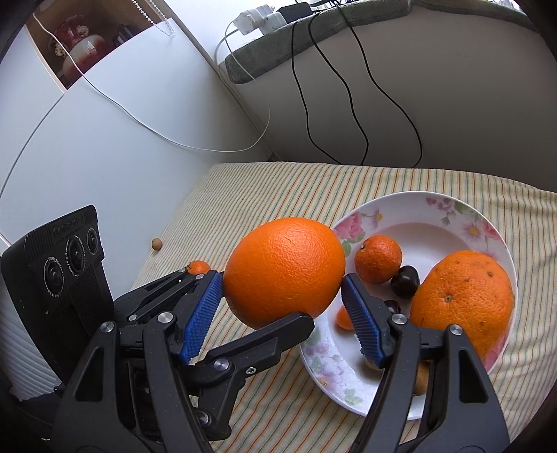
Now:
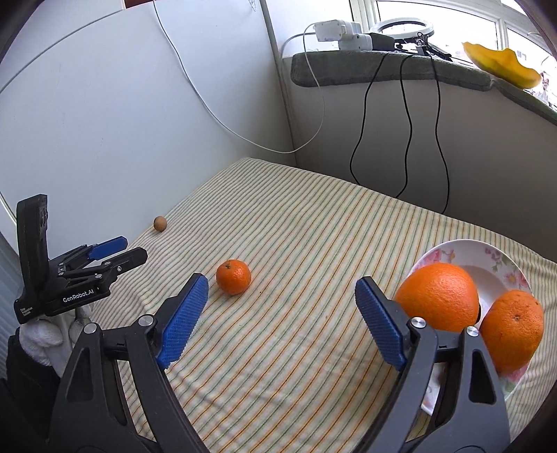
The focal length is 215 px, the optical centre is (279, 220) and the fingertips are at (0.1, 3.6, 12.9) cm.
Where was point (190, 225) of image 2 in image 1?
[176, 240]
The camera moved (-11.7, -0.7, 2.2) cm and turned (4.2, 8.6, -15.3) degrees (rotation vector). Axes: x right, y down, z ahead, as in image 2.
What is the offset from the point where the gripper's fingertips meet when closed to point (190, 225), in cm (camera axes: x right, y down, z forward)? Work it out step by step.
In image 1: (176, 240)
Lens distortion: too large to triangulate
Depth ≈ 32.0 cm
Right of the camera ≈ -14.2 cm
Down from the camera ≈ 0.9 cm
Offset = (right, down, depth) - fingertips = (-14.2, 0.9, 32.0) - (0.1, 3.6, 12.9) = (-14.3, -2.7, 19.1) cm
Would closing now pinch that exact spot? no
